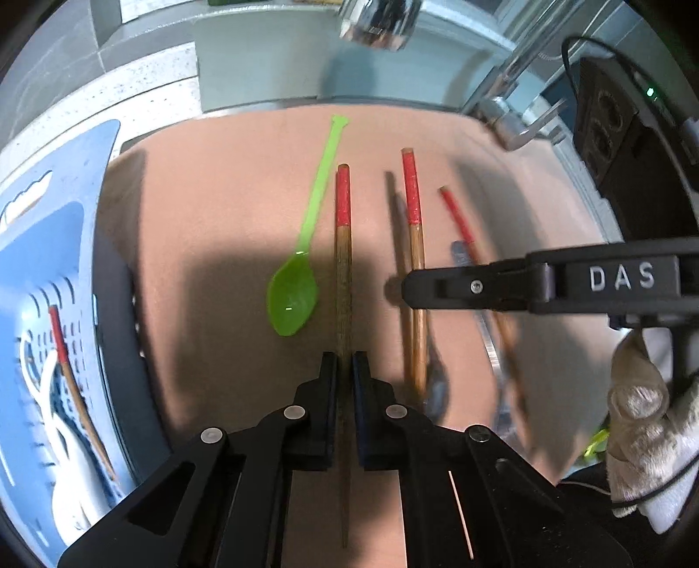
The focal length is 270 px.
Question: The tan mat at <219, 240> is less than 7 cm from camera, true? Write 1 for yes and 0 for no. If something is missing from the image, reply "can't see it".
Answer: 0

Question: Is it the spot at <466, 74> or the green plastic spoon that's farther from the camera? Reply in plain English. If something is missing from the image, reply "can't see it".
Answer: My answer is the spot at <466, 74>.

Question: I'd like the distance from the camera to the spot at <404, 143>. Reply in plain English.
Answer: That's 19.5 cm.

